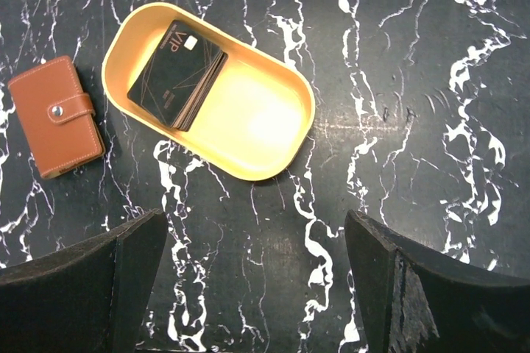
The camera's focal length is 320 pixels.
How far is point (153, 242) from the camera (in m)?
0.131
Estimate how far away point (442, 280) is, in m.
0.067
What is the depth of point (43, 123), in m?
0.315
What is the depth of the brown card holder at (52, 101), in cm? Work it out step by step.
Actual size ≈ 10.8 cm
Edge pixels: (38, 65), (76, 167)
Size in pixels = sqrt((76 - 38)^2 + (167 - 65)^2) = 109 px
Depth = focal length * actual size / size in pixels = 320 * 10.8 / 109 = 31.7 cm
